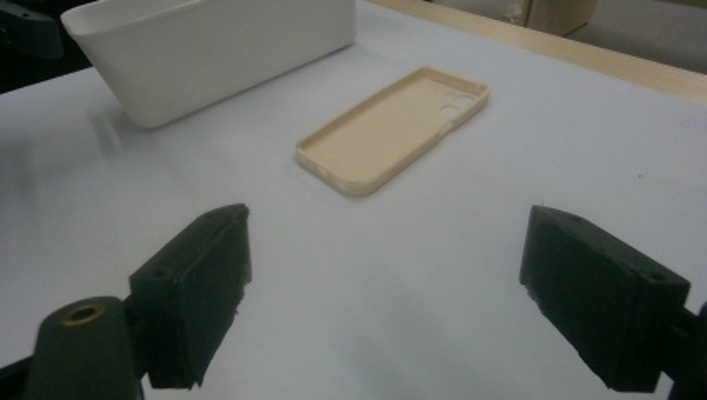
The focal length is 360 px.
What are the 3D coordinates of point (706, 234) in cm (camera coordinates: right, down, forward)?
(20.1, 2.0, 20.5)

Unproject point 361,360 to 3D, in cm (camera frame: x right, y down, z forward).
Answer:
(0.4, 7.9, 17.8)

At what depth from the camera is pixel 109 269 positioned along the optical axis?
9.22 inches

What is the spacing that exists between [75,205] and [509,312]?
316mm

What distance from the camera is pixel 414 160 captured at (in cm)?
27.6

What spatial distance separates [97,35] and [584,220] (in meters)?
0.345

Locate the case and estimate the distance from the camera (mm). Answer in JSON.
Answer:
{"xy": [394, 129], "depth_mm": 305}

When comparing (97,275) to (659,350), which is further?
(97,275)

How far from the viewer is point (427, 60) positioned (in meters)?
0.384

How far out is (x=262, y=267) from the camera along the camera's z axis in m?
0.223

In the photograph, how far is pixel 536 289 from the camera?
0.300 feet

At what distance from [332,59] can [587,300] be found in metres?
0.388

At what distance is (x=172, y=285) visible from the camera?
0.207 ft

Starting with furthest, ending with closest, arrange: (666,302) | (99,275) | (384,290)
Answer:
(99,275)
(384,290)
(666,302)

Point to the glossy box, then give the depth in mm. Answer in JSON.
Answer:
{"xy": [207, 45], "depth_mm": 327}

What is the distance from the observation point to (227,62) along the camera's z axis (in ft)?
1.138

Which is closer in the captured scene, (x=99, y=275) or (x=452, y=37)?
(x=99, y=275)

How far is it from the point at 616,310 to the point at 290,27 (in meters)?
0.375

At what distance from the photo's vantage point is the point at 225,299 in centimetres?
8.1
